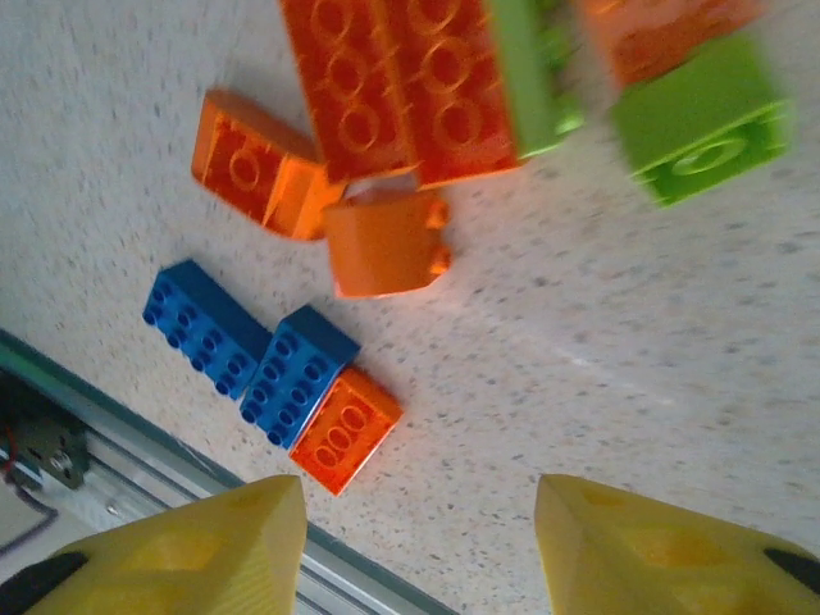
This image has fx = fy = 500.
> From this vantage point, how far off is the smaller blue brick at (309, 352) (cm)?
About 20.6 cm
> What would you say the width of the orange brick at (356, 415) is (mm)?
About 31 mm
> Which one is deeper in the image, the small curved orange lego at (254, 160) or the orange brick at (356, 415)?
The orange brick
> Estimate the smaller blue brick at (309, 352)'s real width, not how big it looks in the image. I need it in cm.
About 3.2 cm
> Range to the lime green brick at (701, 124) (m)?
About 0.109 m
